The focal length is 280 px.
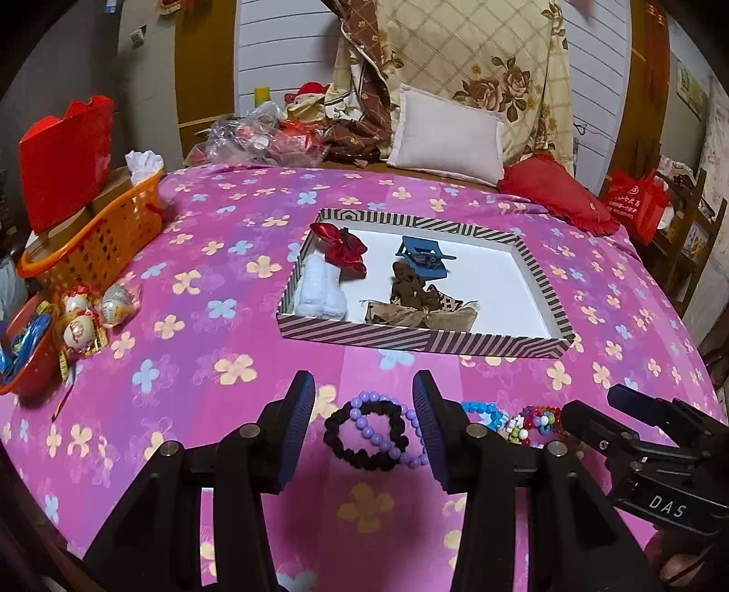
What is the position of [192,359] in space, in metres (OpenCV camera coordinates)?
(-0.179, 0.056, 0.247)

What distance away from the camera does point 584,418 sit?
0.109m

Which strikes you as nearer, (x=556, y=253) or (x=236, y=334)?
(x=236, y=334)

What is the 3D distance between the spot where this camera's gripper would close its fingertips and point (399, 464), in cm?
11.7

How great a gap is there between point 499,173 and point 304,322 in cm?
87.7

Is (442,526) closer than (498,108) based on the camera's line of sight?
Yes

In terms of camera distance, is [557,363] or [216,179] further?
[216,179]

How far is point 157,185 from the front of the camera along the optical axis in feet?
1.204

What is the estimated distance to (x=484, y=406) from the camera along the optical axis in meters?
0.228

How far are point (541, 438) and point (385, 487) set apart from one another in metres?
0.156

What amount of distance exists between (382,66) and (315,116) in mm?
301

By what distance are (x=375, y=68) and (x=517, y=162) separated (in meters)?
0.619

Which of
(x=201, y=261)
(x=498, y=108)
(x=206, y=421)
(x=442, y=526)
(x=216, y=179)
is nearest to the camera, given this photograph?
(x=442, y=526)

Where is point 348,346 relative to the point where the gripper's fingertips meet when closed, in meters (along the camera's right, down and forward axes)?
(-0.016, 0.006, 0.148)

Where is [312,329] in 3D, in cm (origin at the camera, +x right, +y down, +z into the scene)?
(-5.0, 2.2, 26.2)

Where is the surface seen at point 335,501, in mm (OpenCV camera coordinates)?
(-22, 147, 171)

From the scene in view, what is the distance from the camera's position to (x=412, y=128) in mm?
807

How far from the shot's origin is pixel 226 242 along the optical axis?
0.401 metres

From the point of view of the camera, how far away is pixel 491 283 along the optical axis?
1.205ft

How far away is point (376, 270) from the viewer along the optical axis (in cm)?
36.4

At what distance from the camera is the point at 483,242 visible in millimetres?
424

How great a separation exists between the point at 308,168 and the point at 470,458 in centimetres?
80.4

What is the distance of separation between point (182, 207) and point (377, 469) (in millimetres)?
600

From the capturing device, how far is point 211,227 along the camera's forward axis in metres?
0.435

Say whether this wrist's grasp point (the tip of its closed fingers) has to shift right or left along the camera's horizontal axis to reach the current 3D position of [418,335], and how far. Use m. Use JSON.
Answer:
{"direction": "right", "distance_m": 0.050}

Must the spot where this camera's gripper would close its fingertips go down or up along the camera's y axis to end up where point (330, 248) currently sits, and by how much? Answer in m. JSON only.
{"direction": "up", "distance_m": 0.101}

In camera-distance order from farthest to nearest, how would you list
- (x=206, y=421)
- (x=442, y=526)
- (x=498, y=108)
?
(x=498, y=108) > (x=206, y=421) > (x=442, y=526)
